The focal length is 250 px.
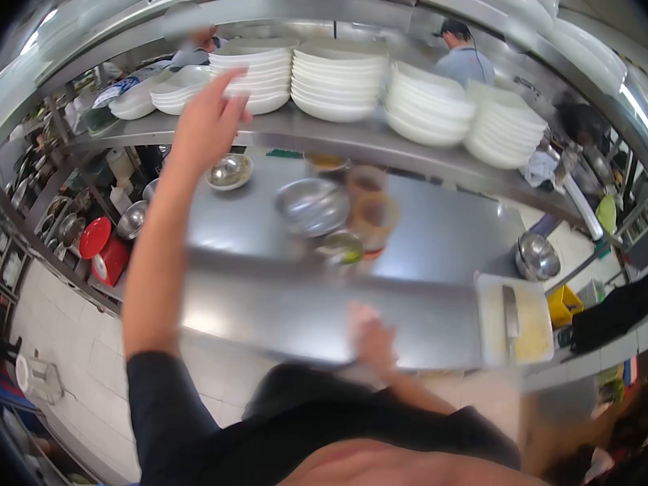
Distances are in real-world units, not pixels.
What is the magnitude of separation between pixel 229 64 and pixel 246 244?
61.1cm

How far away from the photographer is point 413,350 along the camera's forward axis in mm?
638

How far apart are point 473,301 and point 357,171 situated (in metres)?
0.619

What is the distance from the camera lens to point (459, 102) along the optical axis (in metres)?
0.313

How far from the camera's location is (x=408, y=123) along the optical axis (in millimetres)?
336

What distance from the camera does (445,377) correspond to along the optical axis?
1.084 metres

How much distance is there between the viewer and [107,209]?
682 millimetres

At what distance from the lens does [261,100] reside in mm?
338

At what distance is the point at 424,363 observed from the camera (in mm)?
608

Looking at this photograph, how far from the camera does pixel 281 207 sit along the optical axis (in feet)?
2.699

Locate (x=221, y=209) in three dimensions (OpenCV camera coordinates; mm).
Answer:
(-387, -125, 883)

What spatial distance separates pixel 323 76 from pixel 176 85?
1.089 ft

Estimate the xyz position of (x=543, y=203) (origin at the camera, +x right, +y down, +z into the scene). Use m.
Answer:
(0.519, -0.095, 0.413)

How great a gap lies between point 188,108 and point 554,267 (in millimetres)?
1224

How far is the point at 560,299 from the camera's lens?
131.8cm

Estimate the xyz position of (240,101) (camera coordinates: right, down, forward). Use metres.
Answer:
(-0.096, -0.160, 0.239)
